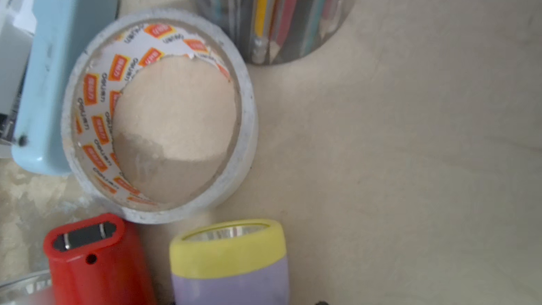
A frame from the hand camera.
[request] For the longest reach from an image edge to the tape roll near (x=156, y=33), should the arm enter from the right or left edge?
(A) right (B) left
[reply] (A) right
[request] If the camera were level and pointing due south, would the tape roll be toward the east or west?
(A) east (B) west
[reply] (A) east
